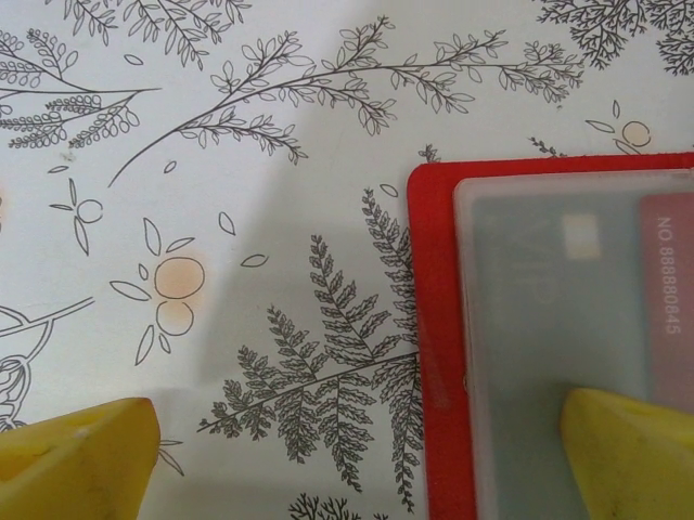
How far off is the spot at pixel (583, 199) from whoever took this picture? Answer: 10.3 cm
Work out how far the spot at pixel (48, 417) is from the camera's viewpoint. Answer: 10.2 cm
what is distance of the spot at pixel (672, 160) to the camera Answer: 10.8 cm
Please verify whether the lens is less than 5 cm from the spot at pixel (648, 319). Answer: no
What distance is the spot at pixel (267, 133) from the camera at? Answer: 11.3 cm
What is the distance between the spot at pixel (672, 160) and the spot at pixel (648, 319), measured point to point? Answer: 4.2 cm
